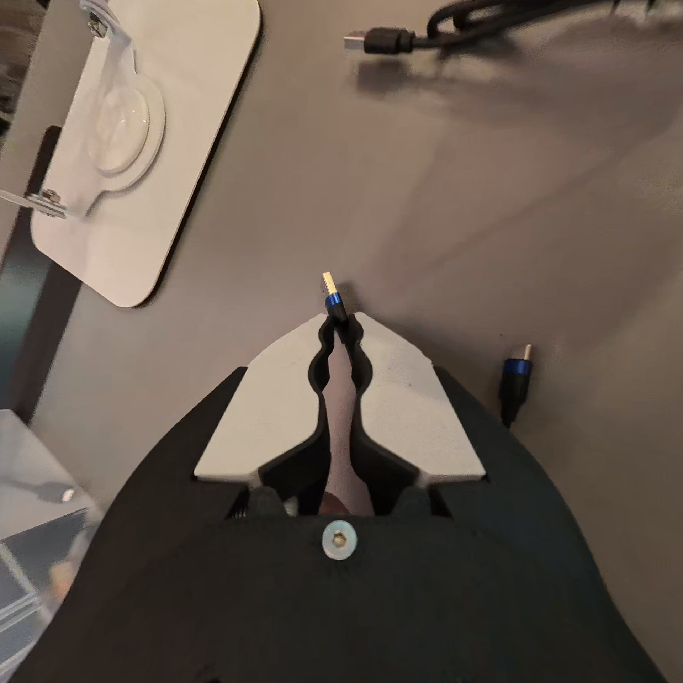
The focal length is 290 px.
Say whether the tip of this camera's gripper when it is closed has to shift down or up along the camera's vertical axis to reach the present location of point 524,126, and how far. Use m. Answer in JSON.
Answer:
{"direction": "up", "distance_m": 0.089}

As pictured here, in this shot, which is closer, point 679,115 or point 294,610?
point 294,610

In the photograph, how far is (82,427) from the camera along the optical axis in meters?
0.221

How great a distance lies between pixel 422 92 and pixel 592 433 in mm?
180

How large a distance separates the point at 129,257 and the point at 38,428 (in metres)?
0.169

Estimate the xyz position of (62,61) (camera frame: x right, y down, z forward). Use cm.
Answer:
(-24.9, -25.0, 25.6)

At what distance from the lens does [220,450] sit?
68 millimetres

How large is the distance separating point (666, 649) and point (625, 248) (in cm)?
15.5

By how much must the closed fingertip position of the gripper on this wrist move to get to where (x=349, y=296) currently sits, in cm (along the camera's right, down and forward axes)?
(0.4, -1.4, 1.4)

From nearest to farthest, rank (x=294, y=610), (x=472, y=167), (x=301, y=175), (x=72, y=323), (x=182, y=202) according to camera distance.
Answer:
(x=294, y=610) < (x=472, y=167) < (x=301, y=175) < (x=182, y=202) < (x=72, y=323)

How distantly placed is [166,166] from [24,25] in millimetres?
2847

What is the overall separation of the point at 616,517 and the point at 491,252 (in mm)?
121

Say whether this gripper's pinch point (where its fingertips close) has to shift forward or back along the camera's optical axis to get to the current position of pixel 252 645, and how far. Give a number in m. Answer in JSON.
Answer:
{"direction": "back", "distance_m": 0.104}

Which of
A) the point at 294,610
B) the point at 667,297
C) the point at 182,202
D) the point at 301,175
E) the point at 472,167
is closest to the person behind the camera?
the point at 294,610

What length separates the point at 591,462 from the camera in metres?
0.119

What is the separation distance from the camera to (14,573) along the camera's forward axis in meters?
0.152

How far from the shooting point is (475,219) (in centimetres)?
13.7

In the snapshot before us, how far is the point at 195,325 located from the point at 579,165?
221 millimetres

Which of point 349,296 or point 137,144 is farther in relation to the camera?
point 137,144

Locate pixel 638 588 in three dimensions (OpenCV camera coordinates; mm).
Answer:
(116, 96, 112)

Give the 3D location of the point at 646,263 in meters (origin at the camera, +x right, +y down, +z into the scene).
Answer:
(0.123, -0.031, 0.116)

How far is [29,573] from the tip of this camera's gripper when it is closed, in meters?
0.218

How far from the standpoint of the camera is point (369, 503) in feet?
0.483

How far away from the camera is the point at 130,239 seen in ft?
0.686

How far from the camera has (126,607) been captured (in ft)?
0.137

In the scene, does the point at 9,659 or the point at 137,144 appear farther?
the point at 137,144

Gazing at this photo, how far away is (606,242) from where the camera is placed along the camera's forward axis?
0.120 m
